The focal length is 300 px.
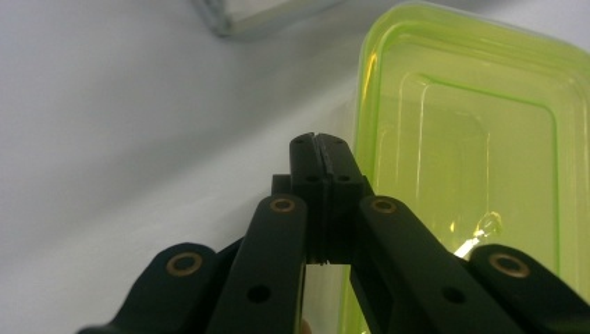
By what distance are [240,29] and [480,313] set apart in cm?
13.5

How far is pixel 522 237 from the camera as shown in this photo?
177mm

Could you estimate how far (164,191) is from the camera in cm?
12.3

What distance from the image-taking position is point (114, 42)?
0.410 ft

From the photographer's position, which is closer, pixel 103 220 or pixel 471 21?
pixel 103 220

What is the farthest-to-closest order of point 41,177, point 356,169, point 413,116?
point 413,116
point 41,177
point 356,169

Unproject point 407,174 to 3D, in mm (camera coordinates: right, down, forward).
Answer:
(58, 4, 155)

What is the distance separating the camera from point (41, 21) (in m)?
0.119

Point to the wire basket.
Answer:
(230, 17)

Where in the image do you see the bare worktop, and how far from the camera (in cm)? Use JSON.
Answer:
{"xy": [139, 125], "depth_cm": 12.4}

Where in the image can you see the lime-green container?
[472, 146]

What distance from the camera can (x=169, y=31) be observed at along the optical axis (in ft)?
0.429

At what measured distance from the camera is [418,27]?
159 millimetres

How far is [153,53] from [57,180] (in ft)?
0.207

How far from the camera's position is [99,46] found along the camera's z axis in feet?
0.405

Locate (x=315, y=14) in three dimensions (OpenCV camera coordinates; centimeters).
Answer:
(1.0, -7.5, 14.7)

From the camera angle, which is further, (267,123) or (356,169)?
(267,123)

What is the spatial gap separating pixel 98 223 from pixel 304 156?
0.085m

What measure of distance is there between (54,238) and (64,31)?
0.082 meters

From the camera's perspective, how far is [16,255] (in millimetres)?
109
